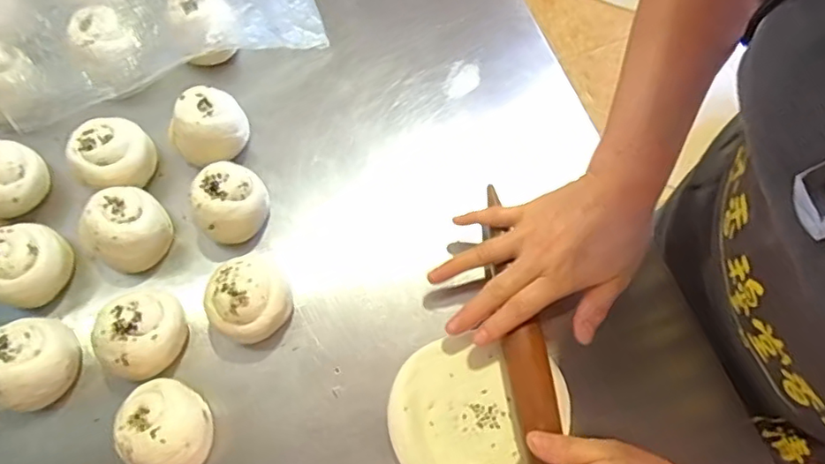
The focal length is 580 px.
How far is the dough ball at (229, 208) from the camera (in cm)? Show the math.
Edges: (229, 161), (229, 245)
Real size ≈ 7.0 cm
Size in the image = 245 - 161 = 84 px
Distance = focal length × real size / size in the image = 580 × 7.0 / 84 = 48.3 cm
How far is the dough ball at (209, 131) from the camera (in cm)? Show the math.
Edges: (201, 85), (201, 167)
Real size ≈ 7.2 cm
Size in the image = 167 - 85 = 82 px
Distance = focal length × real size / size in the image = 580 × 7.2 / 82 = 50.9 cm
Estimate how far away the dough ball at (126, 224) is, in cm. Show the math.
Edges: (77, 231), (174, 231)
Real size ≈ 7.9 cm
Size in the image = 174 - 77 = 97 px
Distance = focal length × real size / size in the image = 580 × 7.9 / 97 = 47.2 cm
